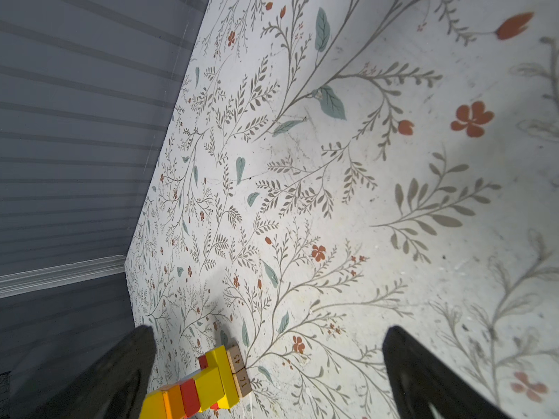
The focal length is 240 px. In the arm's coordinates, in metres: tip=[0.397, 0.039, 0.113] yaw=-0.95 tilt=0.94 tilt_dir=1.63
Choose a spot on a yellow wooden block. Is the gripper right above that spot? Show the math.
Yellow wooden block: pixel (208, 380)
Spot straight below the gripper: (378, 279)
Gap right in the image ≈ -0.175 m
Gap up in the image ≈ -0.144 m
Image right, in the arm's axes = (cos(yaw), sin(yaw)) = (cos(-0.95), sin(-0.95)) = (0.582, -0.813)
Image up, in the arm's axes = (-sin(yaw), cos(yaw)) = (0.813, 0.582)
Move = gap right × image right + gap up × image up = -0.175 × (0.582, -0.813) + (-0.144) × (0.813, 0.582) = (-0.219, 0.058) m
Target = tip + move = (0.397, 0.039) + (-0.219, 0.058) = (0.178, 0.097) m
Length of the move = √((-0.219)² + 0.058²) = 0.227 m
Lined up (within 0.02 m)? 0.227 ≥ 0.02, so no
